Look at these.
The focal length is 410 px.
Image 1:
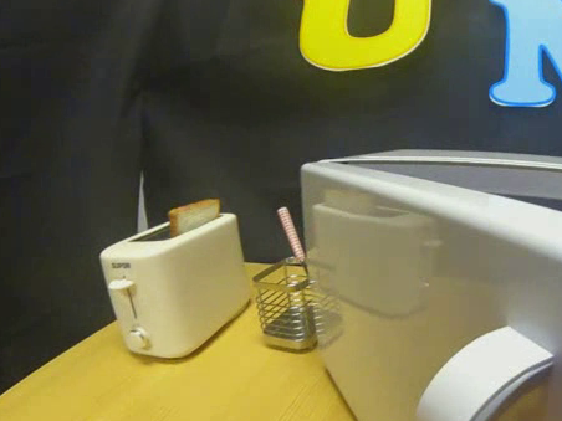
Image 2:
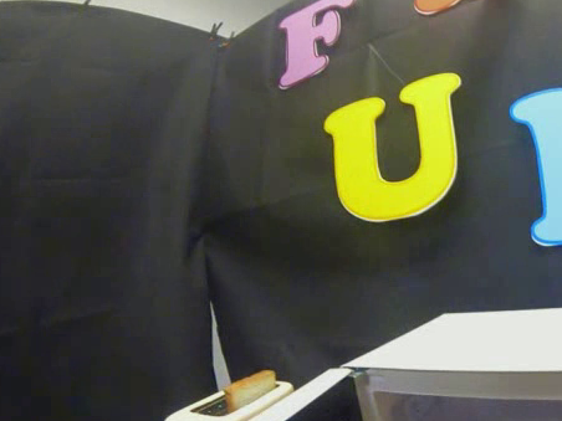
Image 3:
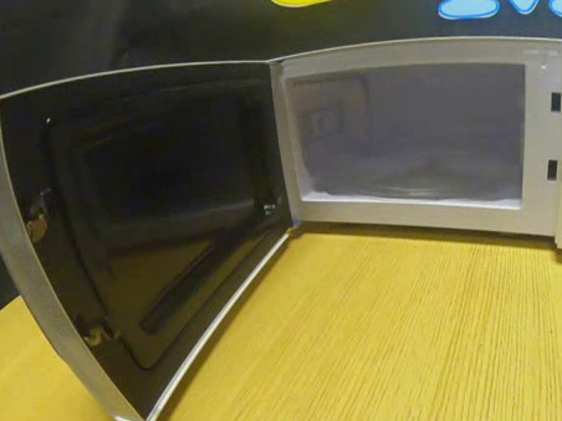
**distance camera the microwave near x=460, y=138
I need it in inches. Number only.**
15.0

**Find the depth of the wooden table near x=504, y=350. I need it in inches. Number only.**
9.1

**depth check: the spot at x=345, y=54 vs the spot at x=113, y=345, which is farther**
spot at x=345, y=54

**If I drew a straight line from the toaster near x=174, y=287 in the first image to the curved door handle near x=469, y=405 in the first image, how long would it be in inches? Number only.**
17.9

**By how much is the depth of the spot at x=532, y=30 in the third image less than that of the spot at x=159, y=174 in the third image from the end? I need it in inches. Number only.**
19.4

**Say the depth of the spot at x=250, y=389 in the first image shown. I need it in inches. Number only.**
16.3

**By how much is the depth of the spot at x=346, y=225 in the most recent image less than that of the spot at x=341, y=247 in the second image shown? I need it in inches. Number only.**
11.7

